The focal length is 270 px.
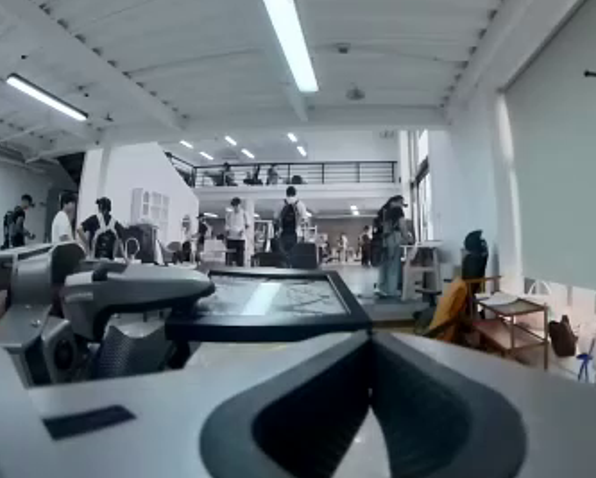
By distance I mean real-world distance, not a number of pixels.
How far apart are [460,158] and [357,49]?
5.636 feet

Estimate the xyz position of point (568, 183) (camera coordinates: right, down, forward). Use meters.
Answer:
(1.710, -0.314, 1.162)

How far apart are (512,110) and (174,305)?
2715 mm

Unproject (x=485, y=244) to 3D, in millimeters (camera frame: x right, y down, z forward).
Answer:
(1509, 84, 1869)

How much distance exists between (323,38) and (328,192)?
3128 millimetres

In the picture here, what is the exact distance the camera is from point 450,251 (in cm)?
314.3

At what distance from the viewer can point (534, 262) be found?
1623 millimetres

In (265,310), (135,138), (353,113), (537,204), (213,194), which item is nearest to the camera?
(265,310)

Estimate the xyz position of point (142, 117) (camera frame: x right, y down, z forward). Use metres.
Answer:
(-2.387, -1.686, 3.736)

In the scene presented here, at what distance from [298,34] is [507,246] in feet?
7.759

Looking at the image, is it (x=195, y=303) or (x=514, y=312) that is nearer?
(x=195, y=303)

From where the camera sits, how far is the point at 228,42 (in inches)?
85.35

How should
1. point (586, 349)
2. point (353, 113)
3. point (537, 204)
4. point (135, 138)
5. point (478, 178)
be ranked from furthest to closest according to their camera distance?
point (135, 138)
point (353, 113)
point (478, 178)
point (537, 204)
point (586, 349)

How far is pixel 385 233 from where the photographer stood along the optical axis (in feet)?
11.744

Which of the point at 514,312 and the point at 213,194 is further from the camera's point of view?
the point at 213,194

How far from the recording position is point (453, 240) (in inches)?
120.80

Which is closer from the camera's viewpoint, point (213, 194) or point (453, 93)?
point (453, 93)

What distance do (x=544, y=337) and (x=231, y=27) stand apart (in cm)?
325.5

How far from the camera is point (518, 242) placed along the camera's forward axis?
182.1cm

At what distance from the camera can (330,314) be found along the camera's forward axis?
0.221 m

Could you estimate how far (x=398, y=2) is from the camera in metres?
1.455

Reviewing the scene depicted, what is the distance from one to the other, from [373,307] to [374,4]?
318.2 cm

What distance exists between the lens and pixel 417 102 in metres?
2.912
